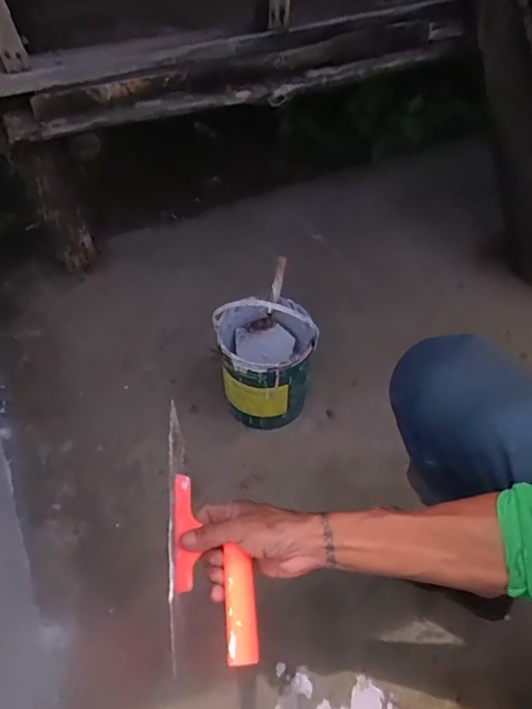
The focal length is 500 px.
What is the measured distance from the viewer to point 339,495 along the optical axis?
0.876 m

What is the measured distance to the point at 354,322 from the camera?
42.60 inches

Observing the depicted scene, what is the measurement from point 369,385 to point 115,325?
0.577m

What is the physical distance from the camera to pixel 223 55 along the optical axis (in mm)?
963

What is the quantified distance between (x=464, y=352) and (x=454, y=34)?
98.6cm

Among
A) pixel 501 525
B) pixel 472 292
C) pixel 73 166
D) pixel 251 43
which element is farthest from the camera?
pixel 472 292

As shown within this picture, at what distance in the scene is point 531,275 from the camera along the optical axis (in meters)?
1.603

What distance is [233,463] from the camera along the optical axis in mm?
914

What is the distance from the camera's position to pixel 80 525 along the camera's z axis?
840 mm

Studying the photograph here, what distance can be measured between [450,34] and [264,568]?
1.186 meters

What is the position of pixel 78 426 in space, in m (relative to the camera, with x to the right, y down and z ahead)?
(-0.370, 0.142, 0.979)

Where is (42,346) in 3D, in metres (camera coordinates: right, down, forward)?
(-0.474, -0.016, 1.052)

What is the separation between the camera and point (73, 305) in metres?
1.105

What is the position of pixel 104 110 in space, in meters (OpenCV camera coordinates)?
(-0.302, -0.457, 0.928)

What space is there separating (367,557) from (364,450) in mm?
568

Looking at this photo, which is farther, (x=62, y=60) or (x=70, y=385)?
(x=70, y=385)

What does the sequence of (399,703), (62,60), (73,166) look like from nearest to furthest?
(399,703) < (62,60) < (73,166)

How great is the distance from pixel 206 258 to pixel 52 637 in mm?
843

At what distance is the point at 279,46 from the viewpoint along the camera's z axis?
0.988 metres

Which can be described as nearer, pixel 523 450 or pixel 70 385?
pixel 523 450

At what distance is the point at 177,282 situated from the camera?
125.5cm

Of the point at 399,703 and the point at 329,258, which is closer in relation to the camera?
the point at 399,703

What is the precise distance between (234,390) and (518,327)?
69.7 cm
